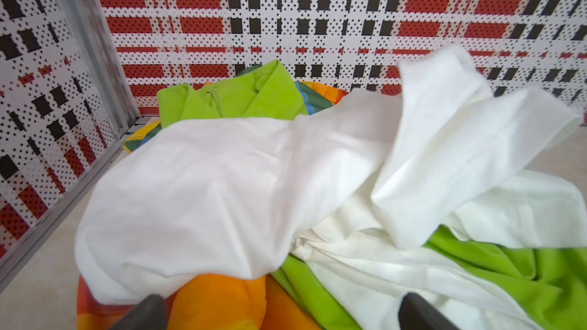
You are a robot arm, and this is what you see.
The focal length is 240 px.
The axial distance from the jaws to the lime green cloth at (261, 93) is 10 in.
Relative to the end effector, the lime green cloth at (261, 93) falls on the left.
My fingers reach the white cloth at (367, 172) once I move 2 in right, 0 in up and 4 in forward.
Judging by the wrist camera, the tool tip reaches alignment with the lime green cloth at (261, 93) by moving up.
